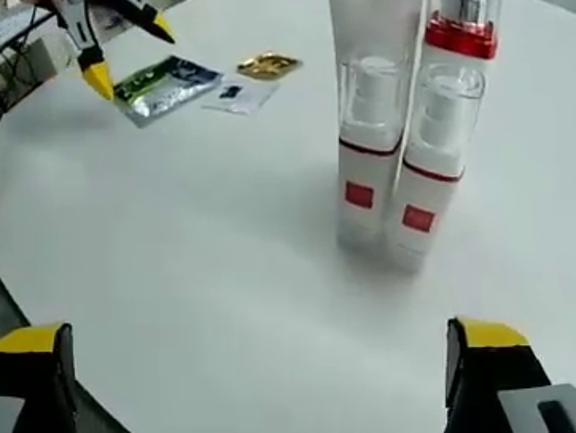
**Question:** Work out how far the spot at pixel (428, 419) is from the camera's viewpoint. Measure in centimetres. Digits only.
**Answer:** 14.1

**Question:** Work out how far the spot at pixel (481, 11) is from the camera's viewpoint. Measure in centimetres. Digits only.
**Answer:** 11.6

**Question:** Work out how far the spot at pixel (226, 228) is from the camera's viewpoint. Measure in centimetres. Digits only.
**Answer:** 23.3

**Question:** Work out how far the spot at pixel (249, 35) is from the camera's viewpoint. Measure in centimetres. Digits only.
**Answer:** 46.7

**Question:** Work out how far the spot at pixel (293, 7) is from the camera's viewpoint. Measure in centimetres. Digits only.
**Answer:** 55.2

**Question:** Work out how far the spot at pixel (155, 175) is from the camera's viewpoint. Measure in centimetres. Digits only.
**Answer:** 27.6

